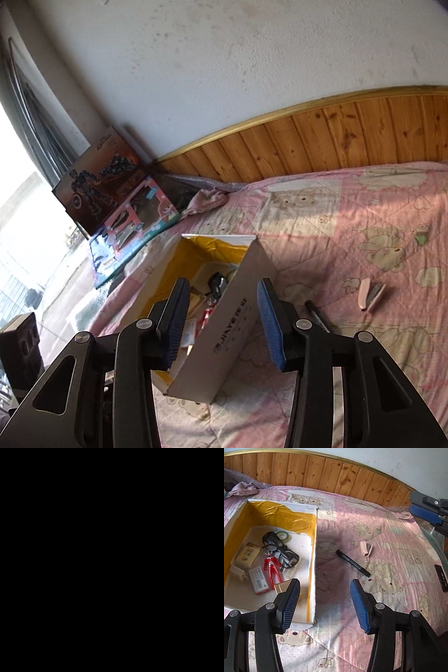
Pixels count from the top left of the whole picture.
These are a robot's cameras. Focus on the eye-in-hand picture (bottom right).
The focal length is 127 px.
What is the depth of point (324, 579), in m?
0.35
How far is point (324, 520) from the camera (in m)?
0.52
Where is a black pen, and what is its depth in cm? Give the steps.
Location: (353, 562)
Edge pixels: (336, 551), (370, 576)
Apparent size = sqrt((370 - 336)**2 + (576 - 551)**2) = 42 px
Physical size ~ 13.6 cm
Distance = focal length * physical size / apparent size = 127 * 13.6 / 42 = 41.1 cm
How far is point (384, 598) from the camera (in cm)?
34.3
